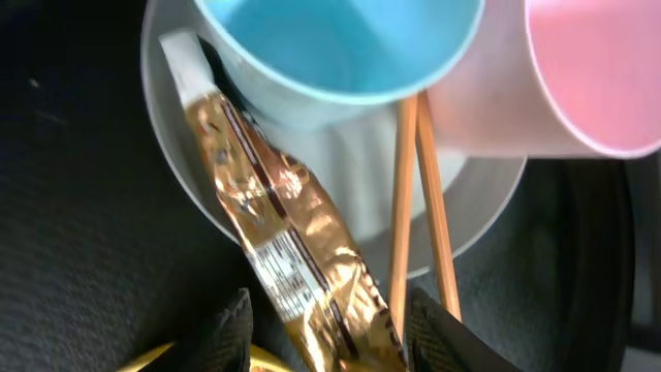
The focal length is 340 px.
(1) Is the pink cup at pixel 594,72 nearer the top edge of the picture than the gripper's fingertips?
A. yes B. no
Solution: A. yes
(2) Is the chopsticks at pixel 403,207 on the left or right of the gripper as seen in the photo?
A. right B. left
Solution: A. right
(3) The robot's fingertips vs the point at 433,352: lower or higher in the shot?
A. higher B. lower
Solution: A. higher
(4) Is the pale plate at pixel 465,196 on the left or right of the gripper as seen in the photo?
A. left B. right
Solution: B. right
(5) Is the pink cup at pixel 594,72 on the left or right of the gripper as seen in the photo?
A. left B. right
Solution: B. right
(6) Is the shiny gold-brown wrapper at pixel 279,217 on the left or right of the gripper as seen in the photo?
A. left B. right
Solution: A. left
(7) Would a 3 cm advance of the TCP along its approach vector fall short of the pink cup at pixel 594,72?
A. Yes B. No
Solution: A. Yes
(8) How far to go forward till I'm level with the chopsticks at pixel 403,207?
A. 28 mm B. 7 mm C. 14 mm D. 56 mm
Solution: D. 56 mm
